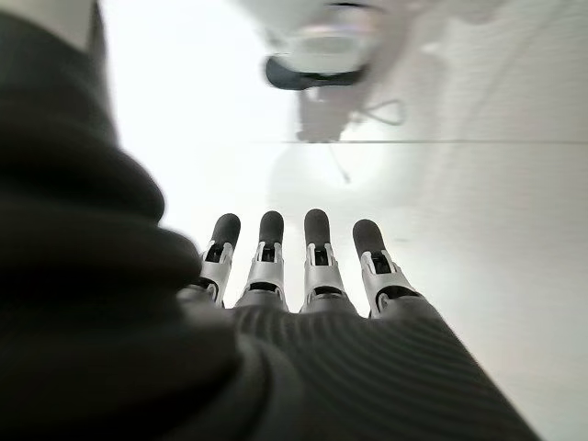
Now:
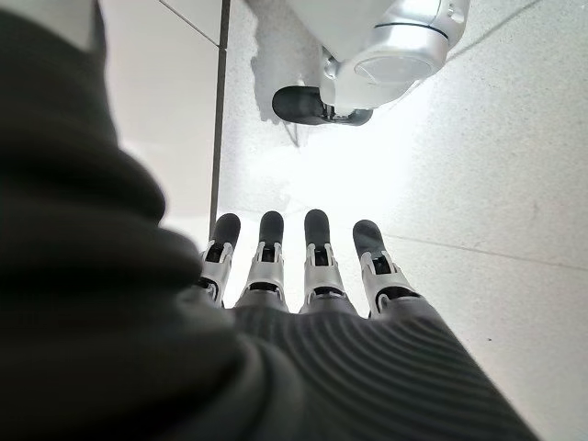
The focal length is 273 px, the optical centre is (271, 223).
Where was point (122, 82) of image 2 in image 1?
out of view
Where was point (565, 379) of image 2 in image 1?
[515, 271]
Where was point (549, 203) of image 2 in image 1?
[434, 64]
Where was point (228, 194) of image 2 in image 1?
[130, 126]
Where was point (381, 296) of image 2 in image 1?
on the gripper
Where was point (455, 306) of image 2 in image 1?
[365, 202]
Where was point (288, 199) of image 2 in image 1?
[183, 120]
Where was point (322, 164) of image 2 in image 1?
[205, 76]
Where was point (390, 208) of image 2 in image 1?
[278, 107]
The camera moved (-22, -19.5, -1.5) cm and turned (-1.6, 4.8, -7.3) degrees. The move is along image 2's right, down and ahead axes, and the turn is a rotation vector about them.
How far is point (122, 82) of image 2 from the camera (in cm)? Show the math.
Same point in image 1: out of view, so can't triangulate
Depth ≈ 24.3 cm
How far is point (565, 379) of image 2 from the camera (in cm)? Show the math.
Same point in image 1: (515, 271)
Lens distortion: too large to triangulate
Depth ≈ 53.2 cm
